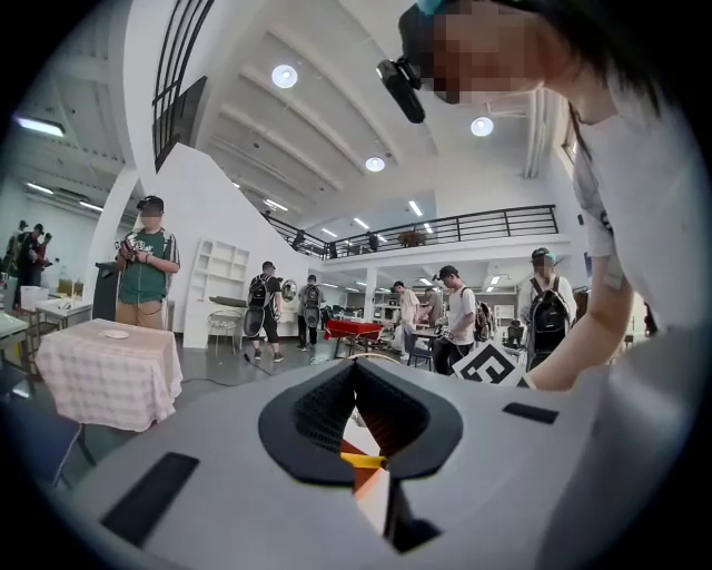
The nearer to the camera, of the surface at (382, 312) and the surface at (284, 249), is the surface at (284, 249).
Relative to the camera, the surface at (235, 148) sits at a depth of 3.97 m.
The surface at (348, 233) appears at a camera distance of 7.74 m.
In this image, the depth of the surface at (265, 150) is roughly 4.42 m.
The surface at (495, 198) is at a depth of 3.52 m.
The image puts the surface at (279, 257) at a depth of 3.97 m.
